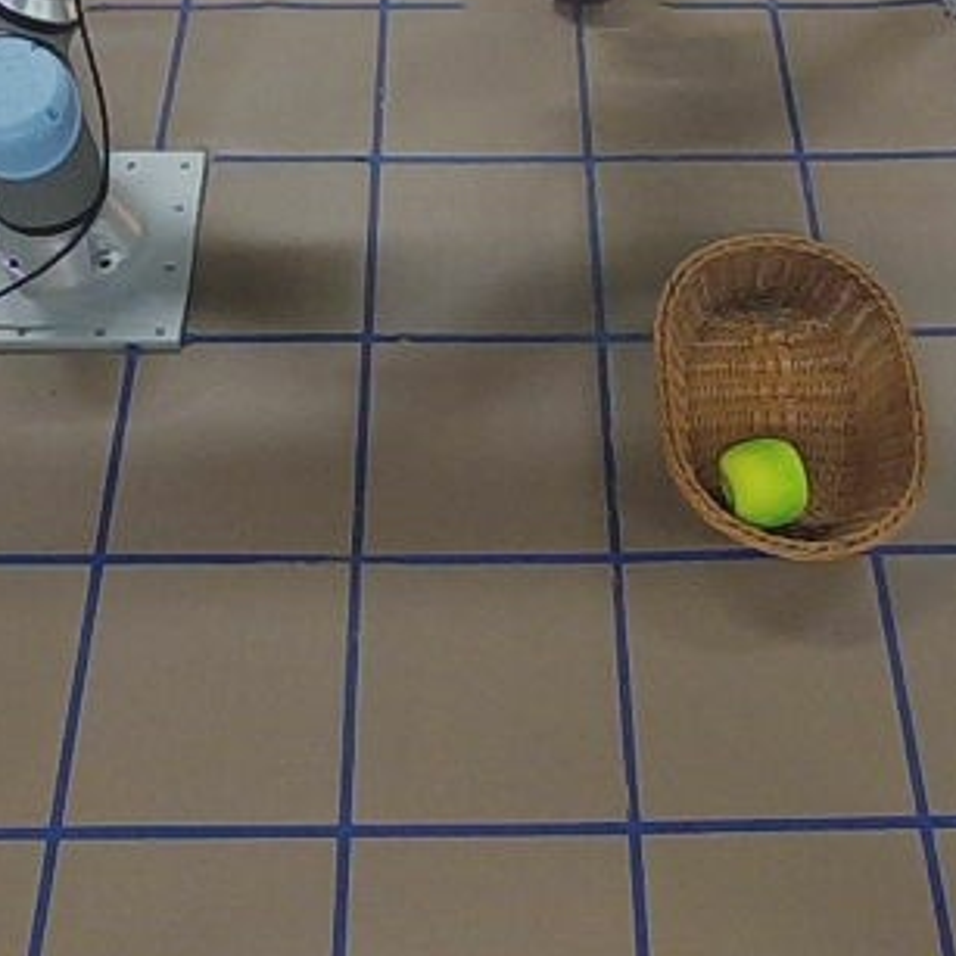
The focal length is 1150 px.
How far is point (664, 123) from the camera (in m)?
1.325
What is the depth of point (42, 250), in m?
1.145
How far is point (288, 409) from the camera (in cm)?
114.4
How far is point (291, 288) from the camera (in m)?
1.218
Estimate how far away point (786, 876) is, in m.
0.928
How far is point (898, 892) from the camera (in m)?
0.917
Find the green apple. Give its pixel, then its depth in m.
(764, 481), 0.998 m
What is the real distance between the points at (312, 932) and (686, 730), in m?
0.347
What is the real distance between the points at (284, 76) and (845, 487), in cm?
79.2
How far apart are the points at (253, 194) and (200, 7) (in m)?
0.311
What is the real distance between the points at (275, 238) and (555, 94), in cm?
37.4
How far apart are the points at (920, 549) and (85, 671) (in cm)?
76.3
